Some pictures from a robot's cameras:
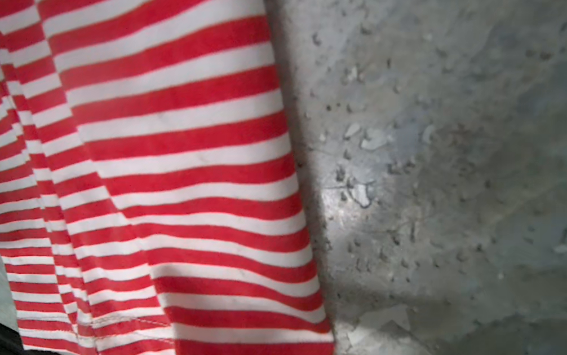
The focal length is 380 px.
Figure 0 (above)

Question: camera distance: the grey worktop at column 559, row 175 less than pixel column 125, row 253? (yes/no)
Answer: yes

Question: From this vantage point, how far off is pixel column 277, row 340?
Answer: 10.7 centimetres

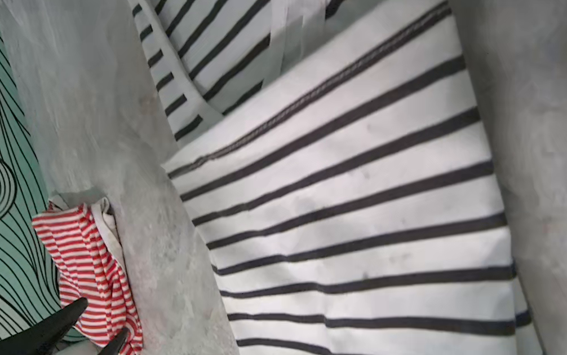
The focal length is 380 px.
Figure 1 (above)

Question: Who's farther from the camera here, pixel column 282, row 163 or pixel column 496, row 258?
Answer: pixel column 282, row 163

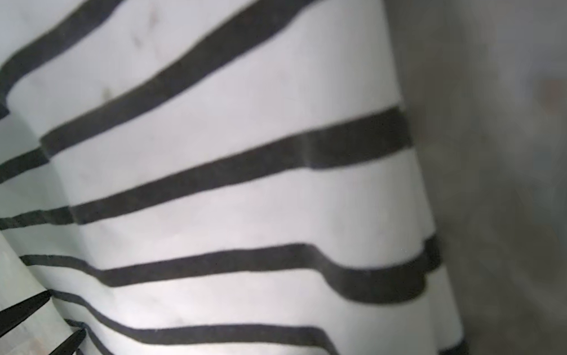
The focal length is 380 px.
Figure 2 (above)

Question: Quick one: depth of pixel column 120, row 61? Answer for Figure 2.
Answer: 6.8 centimetres

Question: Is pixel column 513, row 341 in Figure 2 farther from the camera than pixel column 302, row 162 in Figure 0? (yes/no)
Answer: no

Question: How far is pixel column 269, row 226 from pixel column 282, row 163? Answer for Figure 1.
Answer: 4.3 centimetres

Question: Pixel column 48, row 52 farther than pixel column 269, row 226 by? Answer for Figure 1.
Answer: 24.9 centimetres

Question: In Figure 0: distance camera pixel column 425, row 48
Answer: 7.2 centimetres

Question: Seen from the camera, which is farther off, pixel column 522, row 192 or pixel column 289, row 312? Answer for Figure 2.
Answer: pixel column 289, row 312

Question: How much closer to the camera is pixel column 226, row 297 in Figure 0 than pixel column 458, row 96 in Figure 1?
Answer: 2.7 centimetres

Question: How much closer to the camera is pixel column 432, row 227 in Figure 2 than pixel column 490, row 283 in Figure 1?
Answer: 8.0 centimetres

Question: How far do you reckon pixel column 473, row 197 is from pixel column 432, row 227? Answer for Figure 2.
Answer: 0.8 centimetres

